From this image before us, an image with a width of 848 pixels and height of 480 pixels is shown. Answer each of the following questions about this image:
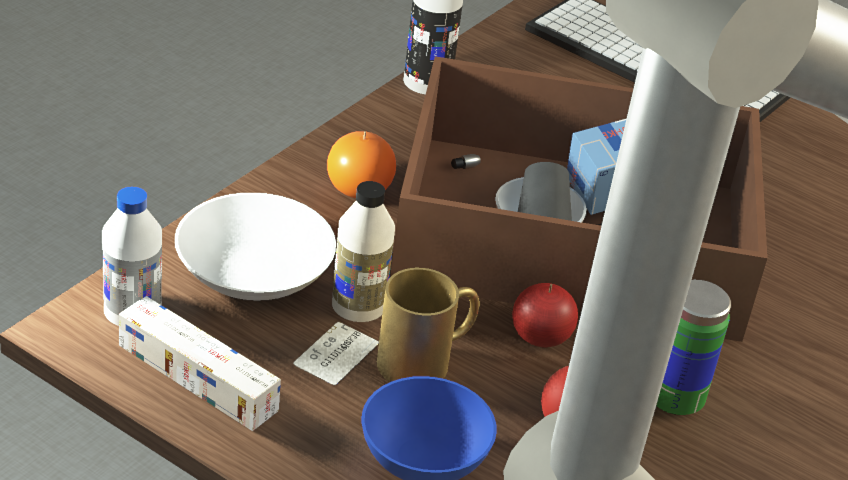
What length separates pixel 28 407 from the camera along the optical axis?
2636mm

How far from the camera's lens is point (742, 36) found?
1.061 m

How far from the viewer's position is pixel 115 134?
3258mm

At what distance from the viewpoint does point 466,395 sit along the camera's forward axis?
163.7 centimetres

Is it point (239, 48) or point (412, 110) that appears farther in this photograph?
point (239, 48)

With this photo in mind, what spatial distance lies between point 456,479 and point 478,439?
6.5 cm

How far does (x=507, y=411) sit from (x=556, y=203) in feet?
0.866

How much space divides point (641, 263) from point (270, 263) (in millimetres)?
713

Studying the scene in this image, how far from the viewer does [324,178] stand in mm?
1979

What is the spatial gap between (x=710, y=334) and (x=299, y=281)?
460mm

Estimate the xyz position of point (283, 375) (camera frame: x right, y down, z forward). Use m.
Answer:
(-0.146, 0.141, 1.698)

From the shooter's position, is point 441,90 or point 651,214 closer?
point 651,214

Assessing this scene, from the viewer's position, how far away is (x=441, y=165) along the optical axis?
2.021 metres

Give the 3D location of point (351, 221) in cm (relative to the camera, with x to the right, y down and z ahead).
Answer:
(-7.6, -1.9, 171.3)

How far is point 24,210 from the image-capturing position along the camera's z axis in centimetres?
303.6

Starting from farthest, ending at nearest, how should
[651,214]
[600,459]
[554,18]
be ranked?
1. [554,18]
2. [600,459]
3. [651,214]

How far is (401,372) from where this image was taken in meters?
1.690
